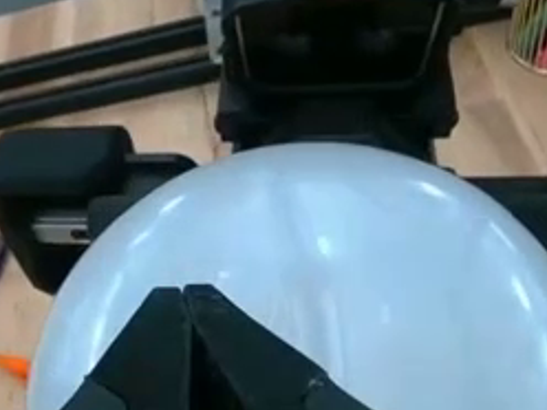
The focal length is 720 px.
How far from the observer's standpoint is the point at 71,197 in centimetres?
18.5

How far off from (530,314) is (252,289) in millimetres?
43

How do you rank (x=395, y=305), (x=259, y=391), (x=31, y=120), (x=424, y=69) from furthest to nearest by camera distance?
(x=31, y=120) > (x=424, y=69) > (x=395, y=305) > (x=259, y=391)

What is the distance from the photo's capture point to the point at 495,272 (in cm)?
12.4

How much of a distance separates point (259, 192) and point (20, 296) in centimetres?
38.3

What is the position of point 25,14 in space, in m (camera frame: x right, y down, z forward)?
(-0.233, -0.181, 0.642)

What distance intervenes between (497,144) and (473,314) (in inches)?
15.67

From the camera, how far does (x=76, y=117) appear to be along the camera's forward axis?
55.3cm

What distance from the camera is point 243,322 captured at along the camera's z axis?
0.09m

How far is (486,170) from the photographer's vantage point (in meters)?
0.49

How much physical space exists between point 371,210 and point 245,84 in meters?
0.09

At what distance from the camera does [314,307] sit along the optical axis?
0.12 meters

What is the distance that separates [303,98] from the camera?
0.20m

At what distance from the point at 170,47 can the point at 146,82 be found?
45 mm

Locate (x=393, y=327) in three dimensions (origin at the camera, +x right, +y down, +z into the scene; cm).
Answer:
(1.8, 1.9, 11.8)

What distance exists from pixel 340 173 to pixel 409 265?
0.02 meters

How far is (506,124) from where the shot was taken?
50.6 centimetres

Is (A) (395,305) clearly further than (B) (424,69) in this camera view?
No

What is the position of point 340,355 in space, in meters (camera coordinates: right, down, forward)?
(0.010, 0.023, 0.114)

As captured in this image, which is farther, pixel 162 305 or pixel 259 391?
pixel 162 305

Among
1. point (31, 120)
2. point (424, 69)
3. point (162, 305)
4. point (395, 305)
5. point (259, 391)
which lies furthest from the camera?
point (31, 120)

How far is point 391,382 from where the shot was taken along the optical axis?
4.46 inches

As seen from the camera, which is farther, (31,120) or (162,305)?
(31,120)
